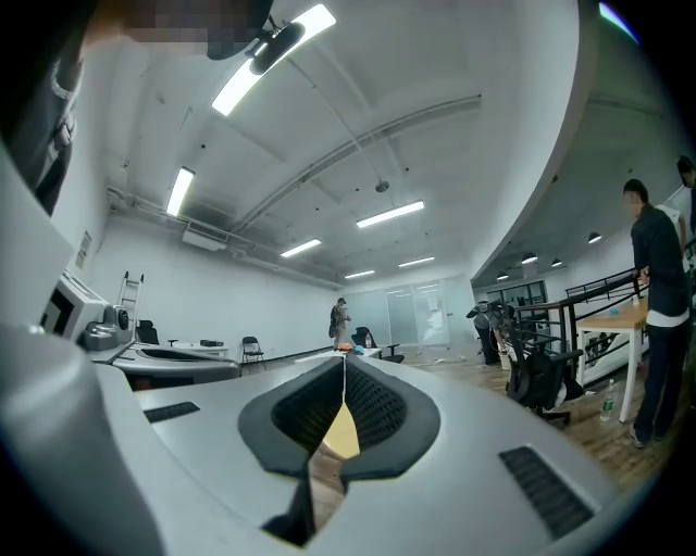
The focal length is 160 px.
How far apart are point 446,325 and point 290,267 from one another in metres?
5.92

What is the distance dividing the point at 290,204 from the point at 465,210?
4607 millimetres

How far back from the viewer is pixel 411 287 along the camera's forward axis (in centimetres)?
620.2

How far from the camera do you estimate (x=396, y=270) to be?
22.306ft

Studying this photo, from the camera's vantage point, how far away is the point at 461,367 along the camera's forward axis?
102.08 inches

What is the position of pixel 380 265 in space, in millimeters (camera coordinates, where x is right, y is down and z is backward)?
(1542, -416, -7193)

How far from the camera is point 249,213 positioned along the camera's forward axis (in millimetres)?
3140

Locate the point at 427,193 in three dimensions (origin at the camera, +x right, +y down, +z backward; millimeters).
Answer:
(1892, -1861, -3316)

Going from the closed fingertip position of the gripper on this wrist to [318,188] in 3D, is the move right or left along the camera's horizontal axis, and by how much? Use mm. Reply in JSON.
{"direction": "left", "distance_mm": 531}

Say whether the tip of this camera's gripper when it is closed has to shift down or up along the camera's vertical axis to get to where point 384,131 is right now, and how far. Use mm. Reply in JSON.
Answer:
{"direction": "up", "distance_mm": 2009}

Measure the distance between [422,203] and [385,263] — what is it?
471.0 cm

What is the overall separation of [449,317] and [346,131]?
6.19m

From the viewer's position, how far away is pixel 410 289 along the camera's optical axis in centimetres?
619.7

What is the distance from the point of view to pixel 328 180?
2.93m

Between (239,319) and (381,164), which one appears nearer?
(381,164)

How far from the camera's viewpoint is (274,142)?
1.85 m

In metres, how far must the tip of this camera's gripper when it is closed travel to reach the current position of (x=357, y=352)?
1.94

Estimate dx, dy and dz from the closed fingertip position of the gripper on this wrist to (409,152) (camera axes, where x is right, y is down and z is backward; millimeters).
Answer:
(1097, -2137, -2207)

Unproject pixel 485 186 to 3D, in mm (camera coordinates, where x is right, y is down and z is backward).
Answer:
(2513, -1593, -2202)

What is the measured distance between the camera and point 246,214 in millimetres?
3201

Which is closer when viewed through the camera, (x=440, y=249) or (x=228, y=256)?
(x=228, y=256)

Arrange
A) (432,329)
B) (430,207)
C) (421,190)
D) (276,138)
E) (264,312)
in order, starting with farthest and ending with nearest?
1. (432,329)
2. (264,312)
3. (430,207)
4. (421,190)
5. (276,138)

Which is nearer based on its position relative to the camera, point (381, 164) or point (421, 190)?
point (381, 164)

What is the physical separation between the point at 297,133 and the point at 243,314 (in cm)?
431.3

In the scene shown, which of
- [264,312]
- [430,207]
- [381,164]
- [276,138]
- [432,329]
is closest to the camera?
[276,138]

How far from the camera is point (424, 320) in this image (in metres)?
5.68

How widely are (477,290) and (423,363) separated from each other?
224.01 inches
